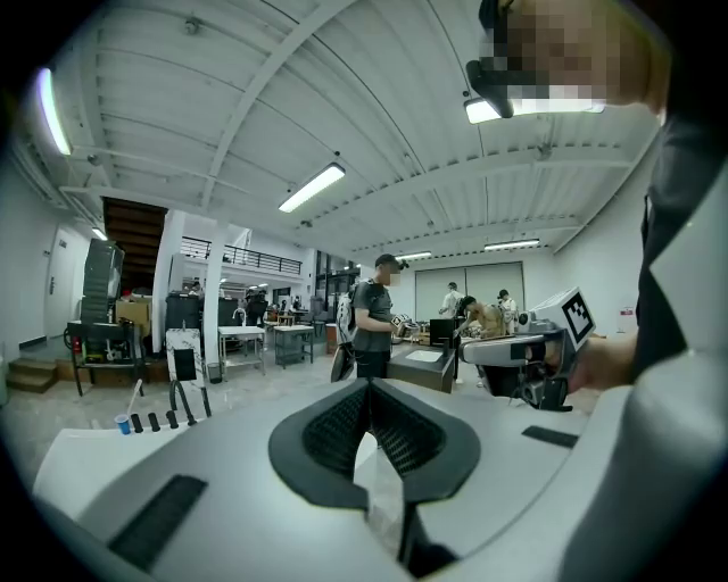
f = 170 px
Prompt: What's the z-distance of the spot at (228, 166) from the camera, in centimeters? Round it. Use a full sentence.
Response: The camera sees the spot at (228, 166) at a depth of 155 cm.

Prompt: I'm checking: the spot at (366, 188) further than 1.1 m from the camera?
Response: Yep

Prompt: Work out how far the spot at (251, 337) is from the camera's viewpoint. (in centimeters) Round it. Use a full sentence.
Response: The distance from the camera to the spot at (251, 337) is 252 cm.

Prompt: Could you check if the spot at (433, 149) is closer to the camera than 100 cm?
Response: Nope

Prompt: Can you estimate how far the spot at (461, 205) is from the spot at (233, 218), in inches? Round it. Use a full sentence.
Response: The real-world distance between the spot at (233, 218) and the spot at (461, 205) is approximately 159 in.

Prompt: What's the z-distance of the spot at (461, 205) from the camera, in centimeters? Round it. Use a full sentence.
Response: The depth of the spot at (461, 205) is 251 cm.

